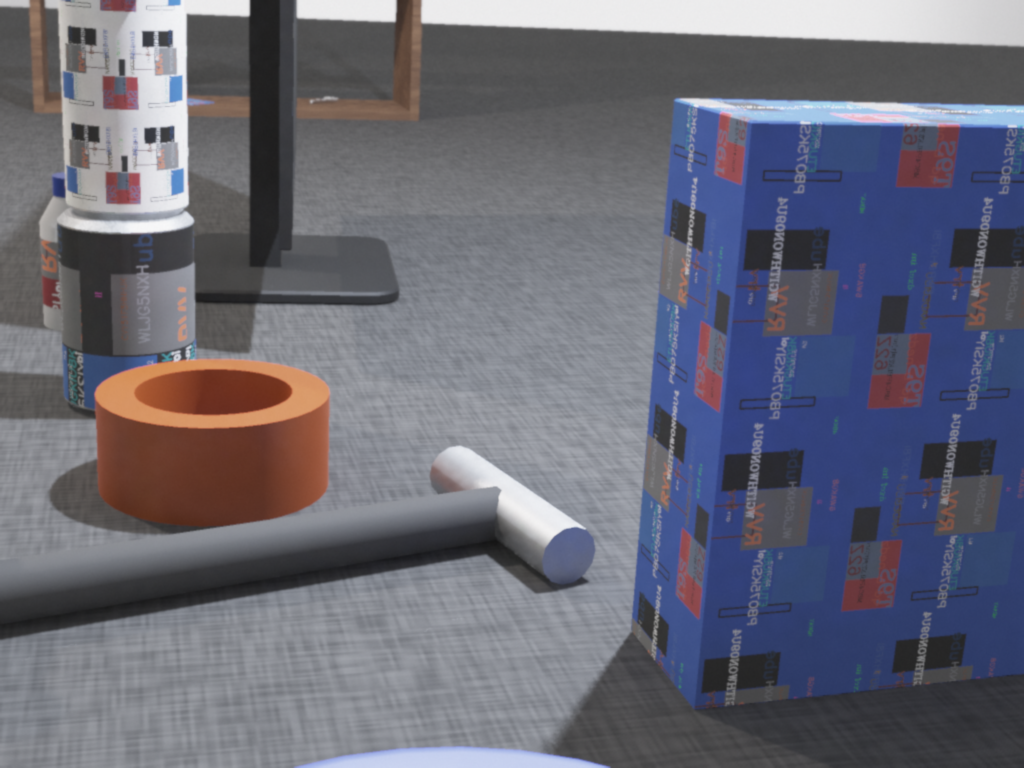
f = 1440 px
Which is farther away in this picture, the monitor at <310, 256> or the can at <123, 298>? The monitor
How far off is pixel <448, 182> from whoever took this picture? Around 65.5 inches
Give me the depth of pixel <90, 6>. Around 29.4 inches
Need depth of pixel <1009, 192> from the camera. Around 19.5 inches
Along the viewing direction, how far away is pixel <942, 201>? Around 19.3 inches
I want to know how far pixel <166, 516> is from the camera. Around 26.1 inches
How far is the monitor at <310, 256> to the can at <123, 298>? Around 16.4 inches
